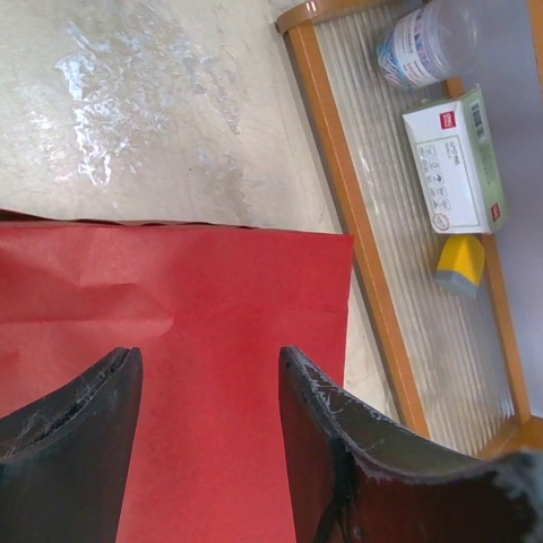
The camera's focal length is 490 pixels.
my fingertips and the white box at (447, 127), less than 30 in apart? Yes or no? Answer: yes
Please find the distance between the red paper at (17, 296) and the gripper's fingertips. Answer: approx. 4 in
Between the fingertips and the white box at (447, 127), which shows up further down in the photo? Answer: the fingertips
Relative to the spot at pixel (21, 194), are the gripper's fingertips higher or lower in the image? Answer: lower
